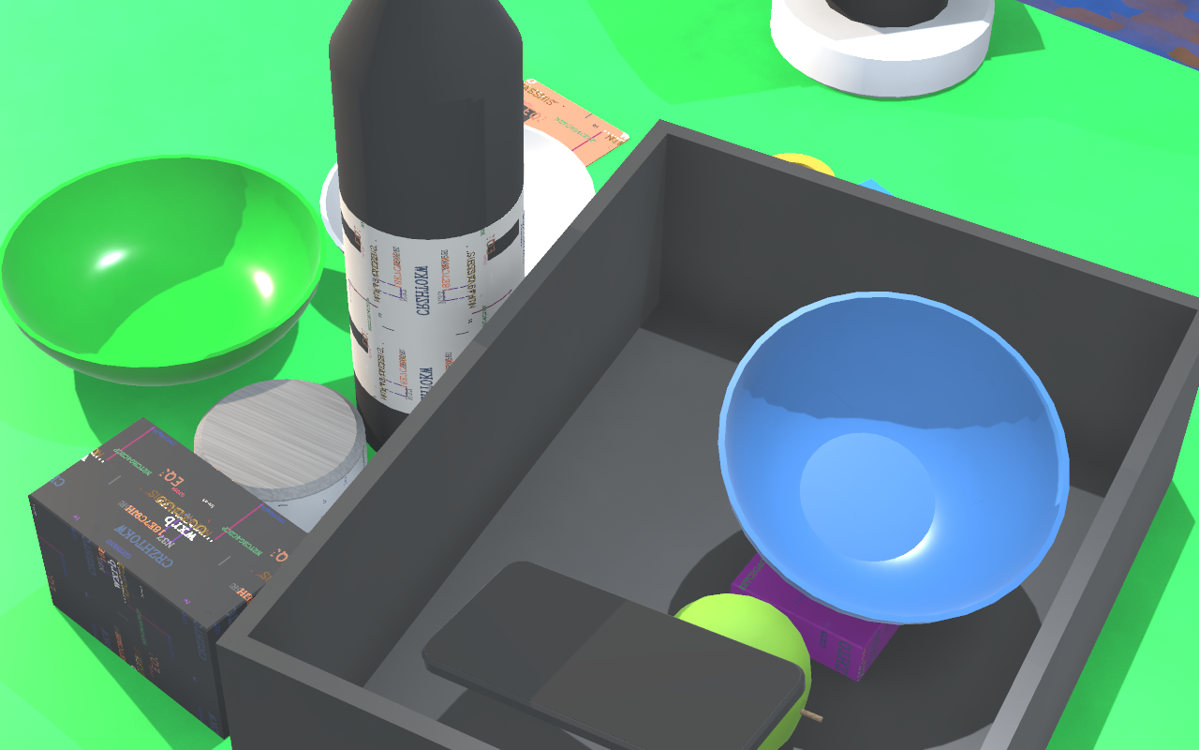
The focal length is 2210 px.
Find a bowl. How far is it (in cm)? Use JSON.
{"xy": [893, 457], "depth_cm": 106.9}
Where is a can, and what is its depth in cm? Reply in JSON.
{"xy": [286, 445], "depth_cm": 109.0}
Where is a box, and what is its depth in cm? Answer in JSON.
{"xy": [158, 558], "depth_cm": 97.9}
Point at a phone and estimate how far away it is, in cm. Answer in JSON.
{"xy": [611, 666], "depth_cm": 93.3}
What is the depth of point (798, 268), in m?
1.155
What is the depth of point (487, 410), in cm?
104.5
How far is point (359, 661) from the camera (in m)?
1.008
